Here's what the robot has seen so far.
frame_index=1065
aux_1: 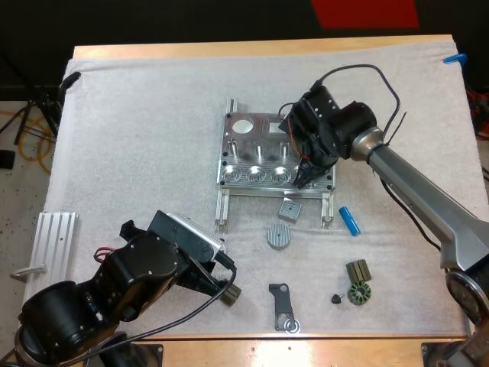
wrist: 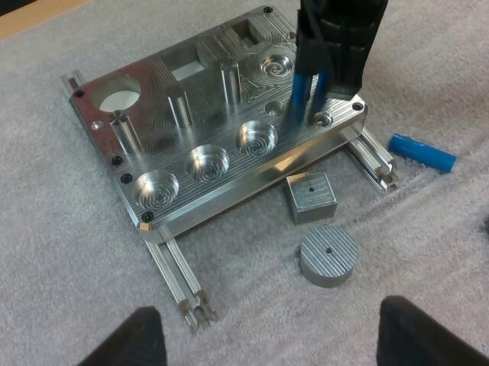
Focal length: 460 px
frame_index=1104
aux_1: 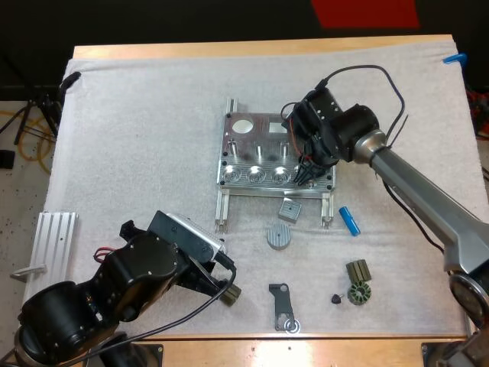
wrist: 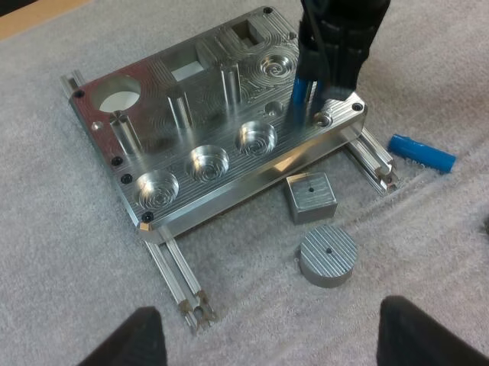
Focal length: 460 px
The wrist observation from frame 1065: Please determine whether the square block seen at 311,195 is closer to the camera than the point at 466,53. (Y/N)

Y

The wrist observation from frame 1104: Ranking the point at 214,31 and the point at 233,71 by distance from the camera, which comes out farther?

The point at 214,31

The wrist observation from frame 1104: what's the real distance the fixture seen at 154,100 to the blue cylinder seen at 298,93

14.3 cm

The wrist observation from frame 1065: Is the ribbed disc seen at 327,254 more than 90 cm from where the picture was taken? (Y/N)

N

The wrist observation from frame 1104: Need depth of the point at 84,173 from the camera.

49.0 cm

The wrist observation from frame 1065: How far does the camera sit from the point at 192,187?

41.4 cm

